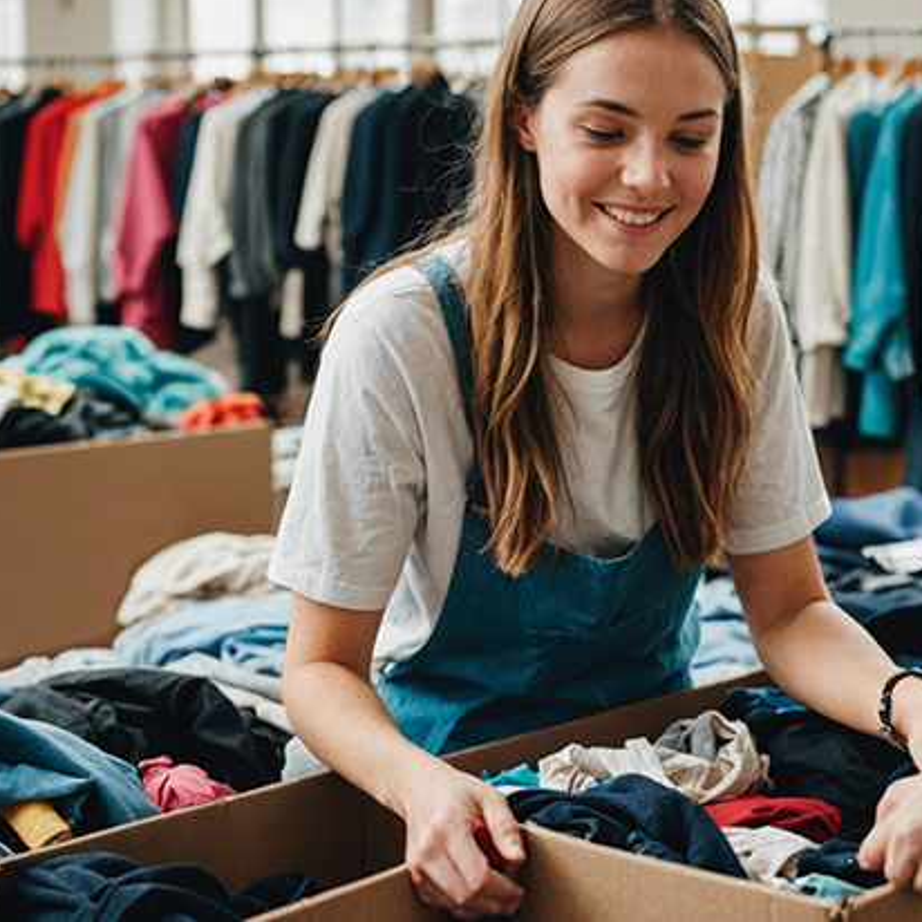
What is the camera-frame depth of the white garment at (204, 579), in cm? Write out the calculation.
Edges: (126, 590), (273, 553)
True size across the line of sight ≈ 25.6 cm
Apparent size = sqrt((273 - 126)^2 + (590 - 553)^2) = 152 px
Focal length ≈ 1730 px
Distance from the camera = focal length * true size / apparent size = 1730 * 25.6 / 152 = 291.4 cm
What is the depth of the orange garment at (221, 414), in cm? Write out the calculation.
Edges: (177, 418), (263, 404)
True size across the line of sight ≈ 17.1 cm
Apparent size = sqrt((263 - 177)^2 + (418 - 404)^2) = 87 px
Distance from the camera = focal length * true size / apparent size = 1730 * 17.1 / 87 = 340.0 cm
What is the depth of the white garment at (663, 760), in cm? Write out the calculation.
Edges: (539, 787), (752, 734)
True size across the line of sight ≈ 20.1 cm
Apparent size = sqrt((752 - 539)^2 + (787 - 734)^2) = 219 px
Distance from the camera = focal length * true size / apparent size = 1730 * 20.1 / 219 = 158.8 cm
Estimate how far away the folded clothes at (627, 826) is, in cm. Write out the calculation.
Edges: (507, 798), (738, 857)
True size across the line of sight ≈ 18.7 cm
Apparent size = sqrt((738 - 507)^2 + (857 - 798)^2) = 238 px
Distance from the camera = focal length * true size / apparent size = 1730 * 18.7 / 238 = 135.9 cm
